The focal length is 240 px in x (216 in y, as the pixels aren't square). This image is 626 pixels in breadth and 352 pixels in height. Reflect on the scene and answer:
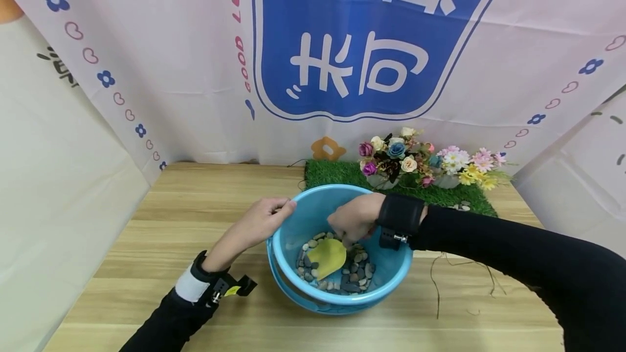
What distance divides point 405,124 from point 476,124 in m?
0.18

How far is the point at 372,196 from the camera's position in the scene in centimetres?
34.2

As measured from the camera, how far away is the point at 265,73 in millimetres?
449

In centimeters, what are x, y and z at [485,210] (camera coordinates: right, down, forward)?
(41.9, 9.5, 59.9)

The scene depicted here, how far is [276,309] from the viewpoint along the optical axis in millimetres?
430

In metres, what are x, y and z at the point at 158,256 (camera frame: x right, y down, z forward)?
(-0.343, 0.187, 0.498)

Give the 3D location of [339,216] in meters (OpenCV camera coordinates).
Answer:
(0.030, 0.071, 0.377)

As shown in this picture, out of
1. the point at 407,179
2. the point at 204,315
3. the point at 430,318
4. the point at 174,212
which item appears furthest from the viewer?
the point at 407,179

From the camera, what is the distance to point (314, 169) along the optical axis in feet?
2.13

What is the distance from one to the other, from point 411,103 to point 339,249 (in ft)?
1.29

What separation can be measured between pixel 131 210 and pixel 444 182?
2.604 ft

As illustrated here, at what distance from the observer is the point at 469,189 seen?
2.149 feet

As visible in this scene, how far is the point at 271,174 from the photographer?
2.212ft

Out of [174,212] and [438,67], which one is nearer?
[438,67]

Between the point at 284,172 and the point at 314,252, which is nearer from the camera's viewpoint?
the point at 314,252

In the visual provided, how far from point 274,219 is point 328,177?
323mm

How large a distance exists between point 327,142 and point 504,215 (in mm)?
497

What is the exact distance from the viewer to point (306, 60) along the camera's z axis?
43.8 centimetres

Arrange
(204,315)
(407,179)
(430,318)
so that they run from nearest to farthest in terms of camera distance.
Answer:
(204,315), (430,318), (407,179)

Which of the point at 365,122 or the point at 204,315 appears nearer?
the point at 204,315

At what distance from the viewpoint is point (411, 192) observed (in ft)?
2.11

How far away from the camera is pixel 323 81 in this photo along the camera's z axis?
472 mm

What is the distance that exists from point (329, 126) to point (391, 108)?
5.97 inches
